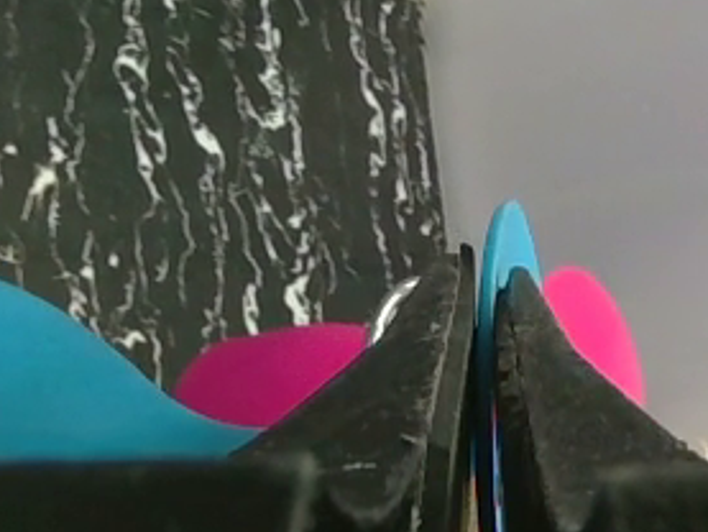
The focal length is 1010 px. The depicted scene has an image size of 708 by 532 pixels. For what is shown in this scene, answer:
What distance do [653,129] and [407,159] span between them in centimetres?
22.9

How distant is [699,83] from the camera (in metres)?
0.87

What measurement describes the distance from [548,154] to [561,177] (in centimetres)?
2.7

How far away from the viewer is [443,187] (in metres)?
0.99

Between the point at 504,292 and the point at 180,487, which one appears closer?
the point at 180,487

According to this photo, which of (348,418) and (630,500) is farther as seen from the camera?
(348,418)

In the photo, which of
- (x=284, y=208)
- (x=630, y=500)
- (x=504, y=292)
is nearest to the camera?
(x=630, y=500)

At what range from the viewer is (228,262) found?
2.312ft

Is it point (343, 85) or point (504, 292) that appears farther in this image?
point (343, 85)

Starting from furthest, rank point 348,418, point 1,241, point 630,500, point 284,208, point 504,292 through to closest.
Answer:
point 284,208
point 1,241
point 504,292
point 348,418
point 630,500

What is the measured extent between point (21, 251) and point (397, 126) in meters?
0.42

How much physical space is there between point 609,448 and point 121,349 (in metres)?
0.56

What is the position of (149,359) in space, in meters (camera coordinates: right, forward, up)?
(-0.121, 0.638, -0.054)

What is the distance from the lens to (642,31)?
904mm

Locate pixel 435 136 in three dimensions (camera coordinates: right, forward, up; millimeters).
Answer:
(83, 998, 130)

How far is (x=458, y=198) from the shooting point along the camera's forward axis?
1004 mm

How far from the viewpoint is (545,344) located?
0.339ft

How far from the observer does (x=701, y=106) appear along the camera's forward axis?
34.19 inches

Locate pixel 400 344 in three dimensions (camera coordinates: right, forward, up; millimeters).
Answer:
(5, 105, -8)

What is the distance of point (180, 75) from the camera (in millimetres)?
690

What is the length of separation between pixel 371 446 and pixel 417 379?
0.051 feet

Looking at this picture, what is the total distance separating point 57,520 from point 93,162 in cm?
60.7

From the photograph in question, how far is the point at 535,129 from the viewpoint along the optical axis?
0.97 metres
